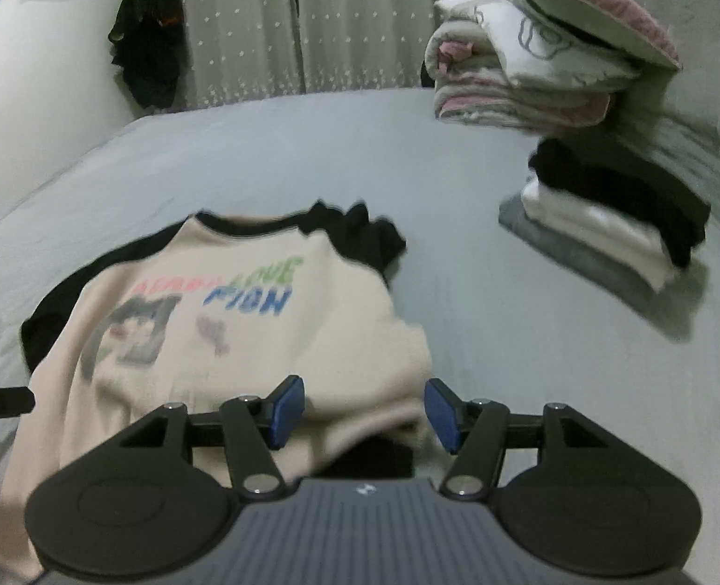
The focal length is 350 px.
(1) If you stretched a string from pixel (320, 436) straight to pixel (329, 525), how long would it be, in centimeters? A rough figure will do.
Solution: Approximately 10 centimetres
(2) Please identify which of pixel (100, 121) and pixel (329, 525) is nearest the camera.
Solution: Pixel (329, 525)
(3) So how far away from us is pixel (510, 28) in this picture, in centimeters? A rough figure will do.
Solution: Approximately 56 centimetres
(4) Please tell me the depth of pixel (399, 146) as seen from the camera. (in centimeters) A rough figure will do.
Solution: Approximately 59 centimetres
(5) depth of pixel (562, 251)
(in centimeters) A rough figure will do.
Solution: Approximately 29 centimetres
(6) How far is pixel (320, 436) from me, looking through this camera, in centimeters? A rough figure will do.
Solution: Approximately 14 centimetres
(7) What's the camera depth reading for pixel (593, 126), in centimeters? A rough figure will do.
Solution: Approximately 64 centimetres
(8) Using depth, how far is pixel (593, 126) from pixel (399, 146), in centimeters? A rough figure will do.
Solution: Approximately 53 centimetres
